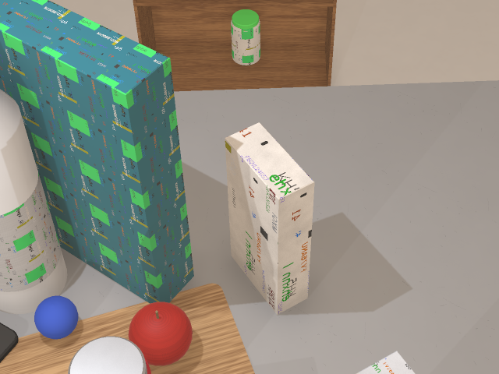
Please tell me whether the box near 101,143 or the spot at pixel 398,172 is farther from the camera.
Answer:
The spot at pixel 398,172
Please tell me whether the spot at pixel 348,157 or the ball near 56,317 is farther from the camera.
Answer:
The spot at pixel 348,157
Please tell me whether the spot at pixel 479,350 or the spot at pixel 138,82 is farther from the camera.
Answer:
The spot at pixel 479,350
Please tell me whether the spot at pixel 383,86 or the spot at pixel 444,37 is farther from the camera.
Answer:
The spot at pixel 444,37
